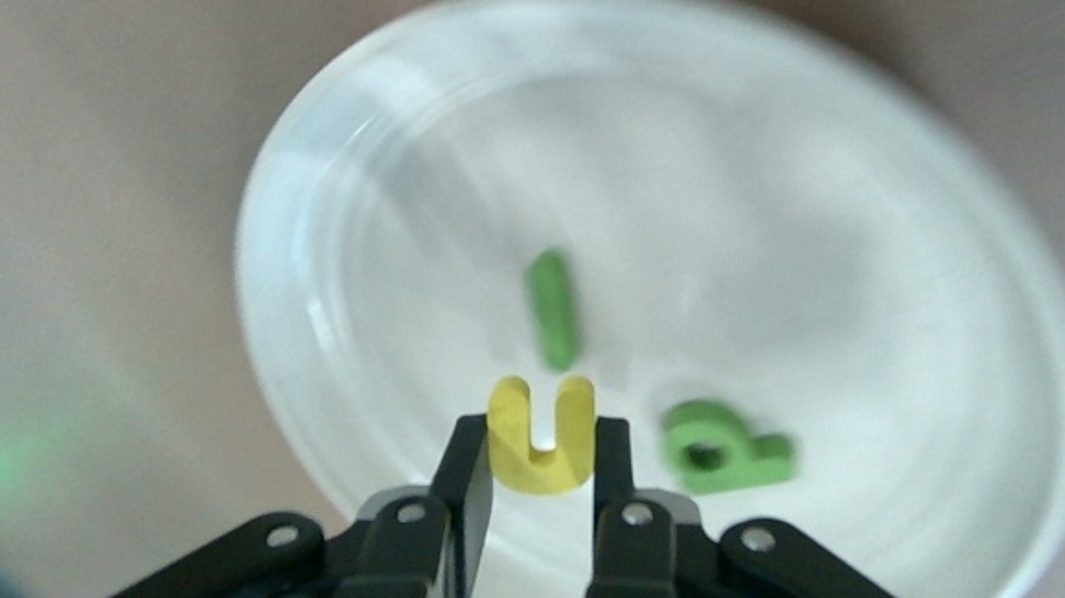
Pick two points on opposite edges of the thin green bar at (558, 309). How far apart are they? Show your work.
Physical size ≈ 1.1 cm
Edge pixels: (533, 314), (576, 306)
Apparent size = √((576 − 533)² + (314 − 306)²) = 44 px
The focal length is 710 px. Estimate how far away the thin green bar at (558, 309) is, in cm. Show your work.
Distance from the camera = focal length × physical size / apparent size = 710 × 1.1 / 44 = 17.8 cm
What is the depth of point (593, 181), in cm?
16.8
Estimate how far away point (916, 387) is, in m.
0.165
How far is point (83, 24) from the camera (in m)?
0.201
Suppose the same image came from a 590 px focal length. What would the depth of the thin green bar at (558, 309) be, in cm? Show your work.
Distance from the camera = focal length × physical size / apparent size = 590 × 1.1 / 44 = 14.8 cm
